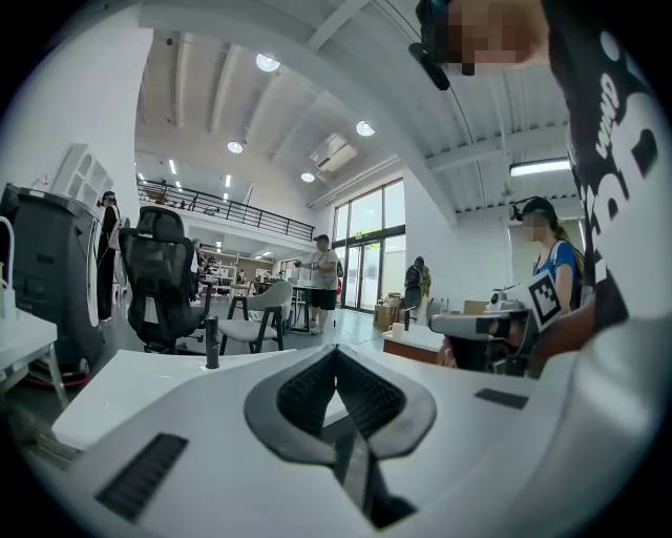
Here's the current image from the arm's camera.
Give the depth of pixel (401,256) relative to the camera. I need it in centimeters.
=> 434.3cm
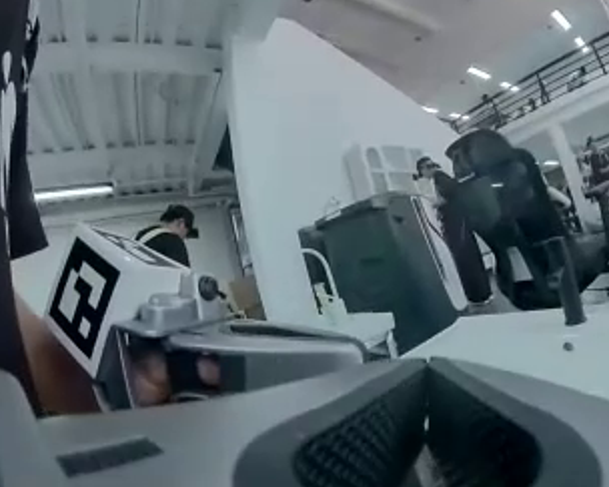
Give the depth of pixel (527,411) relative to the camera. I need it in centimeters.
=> 6.1cm
